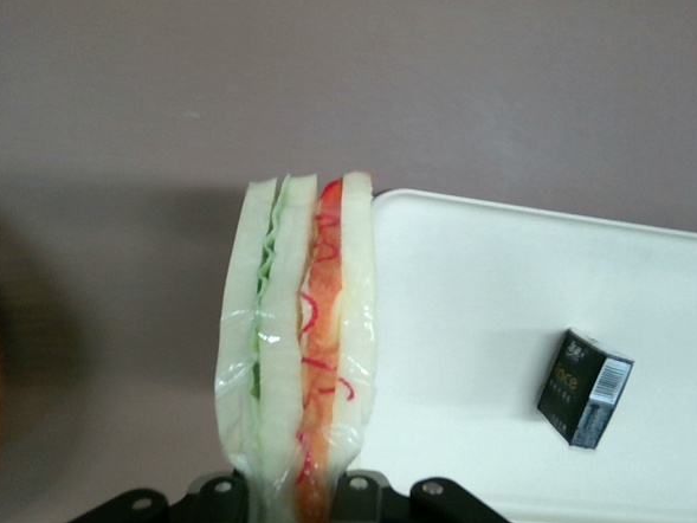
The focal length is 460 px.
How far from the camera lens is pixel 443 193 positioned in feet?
1.113

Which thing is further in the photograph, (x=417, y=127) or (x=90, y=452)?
(x=90, y=452)

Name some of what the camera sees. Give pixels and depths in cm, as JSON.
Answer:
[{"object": "tray", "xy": [470, 286], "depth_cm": 35.3}, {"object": "sandwich", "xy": [297, 346], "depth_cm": 13.0}]

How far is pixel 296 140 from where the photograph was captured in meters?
0.325

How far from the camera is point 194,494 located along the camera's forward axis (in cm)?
11.1

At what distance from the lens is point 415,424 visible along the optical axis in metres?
0.372

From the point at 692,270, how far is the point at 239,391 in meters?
0.389

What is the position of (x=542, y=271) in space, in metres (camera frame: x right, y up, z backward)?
(0.152, -0.008, -0.356)

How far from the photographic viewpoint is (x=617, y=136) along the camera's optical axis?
0.339 m

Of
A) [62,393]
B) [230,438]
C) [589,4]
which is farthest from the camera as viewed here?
[62,393]

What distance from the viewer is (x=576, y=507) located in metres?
0.398

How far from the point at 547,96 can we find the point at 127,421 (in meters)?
0.401

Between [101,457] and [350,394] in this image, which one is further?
[101,457]

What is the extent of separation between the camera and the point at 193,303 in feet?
1.127

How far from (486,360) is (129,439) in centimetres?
29.1

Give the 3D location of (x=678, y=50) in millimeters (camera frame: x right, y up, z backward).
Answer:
(239, 153, -330)

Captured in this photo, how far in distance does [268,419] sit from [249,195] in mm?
75

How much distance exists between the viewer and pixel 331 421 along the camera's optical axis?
0.123 meters
